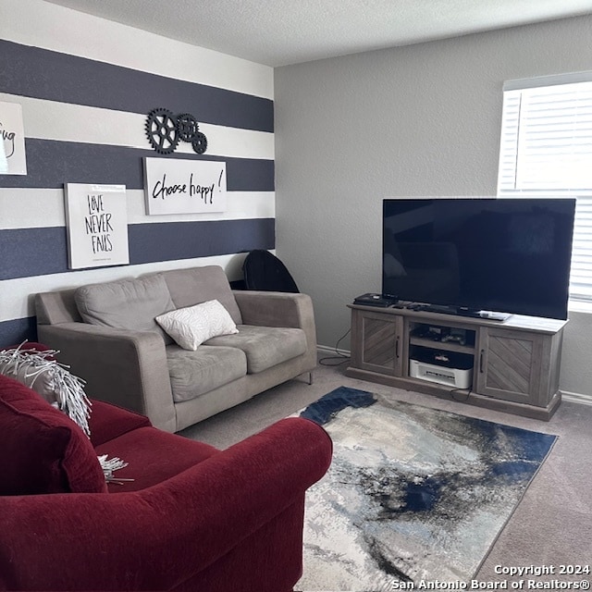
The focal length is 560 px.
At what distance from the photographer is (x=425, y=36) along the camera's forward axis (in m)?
3.88

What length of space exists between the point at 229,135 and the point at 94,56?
49.9 inches

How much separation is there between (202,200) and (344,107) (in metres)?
1.37

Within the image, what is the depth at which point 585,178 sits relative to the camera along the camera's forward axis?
11.7 ft

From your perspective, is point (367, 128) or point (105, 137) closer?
point (105, 137)

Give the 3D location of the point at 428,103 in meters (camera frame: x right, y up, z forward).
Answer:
(0.97, 1.41, 4.07)

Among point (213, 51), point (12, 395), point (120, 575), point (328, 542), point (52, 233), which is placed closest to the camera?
point (120, 575)

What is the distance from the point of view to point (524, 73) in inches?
144

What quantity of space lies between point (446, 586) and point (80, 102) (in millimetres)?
3185

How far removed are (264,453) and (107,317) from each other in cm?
207

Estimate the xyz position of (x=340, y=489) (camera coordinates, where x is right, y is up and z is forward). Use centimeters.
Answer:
(21, -90, 259)

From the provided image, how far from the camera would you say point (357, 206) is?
4.54 m

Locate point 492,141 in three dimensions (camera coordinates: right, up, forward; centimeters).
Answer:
(135, 106, 384)

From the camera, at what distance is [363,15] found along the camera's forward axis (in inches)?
135

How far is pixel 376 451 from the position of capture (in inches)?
117

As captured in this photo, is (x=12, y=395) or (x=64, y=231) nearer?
(x=12, y=395)

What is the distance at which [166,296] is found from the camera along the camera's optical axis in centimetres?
367

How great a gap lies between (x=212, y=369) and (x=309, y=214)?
83.5 inches

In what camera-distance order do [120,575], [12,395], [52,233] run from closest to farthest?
1. [120,575]
2. [12,395]
3. [52,233]

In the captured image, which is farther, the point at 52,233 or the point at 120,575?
the point at 52,233

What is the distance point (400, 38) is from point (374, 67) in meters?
0.39

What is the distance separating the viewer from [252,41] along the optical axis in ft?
13.1

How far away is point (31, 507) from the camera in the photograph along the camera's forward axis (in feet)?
3.43
